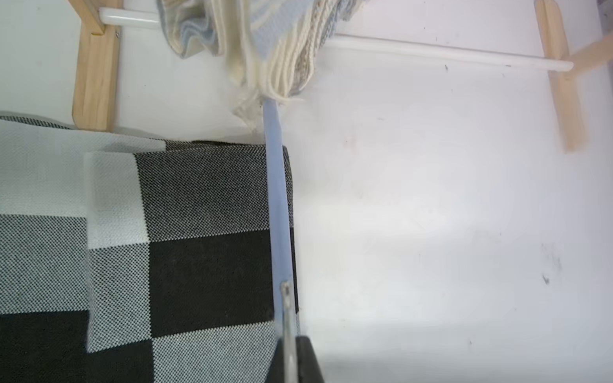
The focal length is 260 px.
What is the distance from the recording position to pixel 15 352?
0.195 m

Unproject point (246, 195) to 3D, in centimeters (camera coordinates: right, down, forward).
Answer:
(-6.0, 0.4, 25.8)

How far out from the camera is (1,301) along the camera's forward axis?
19.8cm

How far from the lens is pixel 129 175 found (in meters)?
0.238

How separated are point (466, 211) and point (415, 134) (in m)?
0.106

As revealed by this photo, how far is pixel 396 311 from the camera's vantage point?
0.281m

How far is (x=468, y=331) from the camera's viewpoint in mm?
300

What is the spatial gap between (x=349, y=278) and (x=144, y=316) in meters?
0.193

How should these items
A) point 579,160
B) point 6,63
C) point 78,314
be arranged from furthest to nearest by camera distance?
point 579,160, point 6,63, point 78,314

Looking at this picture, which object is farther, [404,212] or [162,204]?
[404,212]

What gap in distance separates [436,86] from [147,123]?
343mm

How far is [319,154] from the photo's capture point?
0.292 meters

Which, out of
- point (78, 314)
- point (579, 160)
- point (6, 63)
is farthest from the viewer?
point (579, 160)

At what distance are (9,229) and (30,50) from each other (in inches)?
6.36

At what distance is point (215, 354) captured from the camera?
0.751 feet

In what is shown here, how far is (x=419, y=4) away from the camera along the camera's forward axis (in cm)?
36.9

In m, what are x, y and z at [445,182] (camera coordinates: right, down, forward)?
(0.166, -0.010, 0.328)

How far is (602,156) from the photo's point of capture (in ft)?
1.321

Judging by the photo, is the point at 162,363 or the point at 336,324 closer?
the point at 162,363

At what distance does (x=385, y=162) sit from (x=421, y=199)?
6.0cm

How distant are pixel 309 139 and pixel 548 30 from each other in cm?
40.6

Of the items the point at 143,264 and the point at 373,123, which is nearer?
the point at 143,264

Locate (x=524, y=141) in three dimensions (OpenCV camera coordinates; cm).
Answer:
(29.3, -6.3, 37.1)
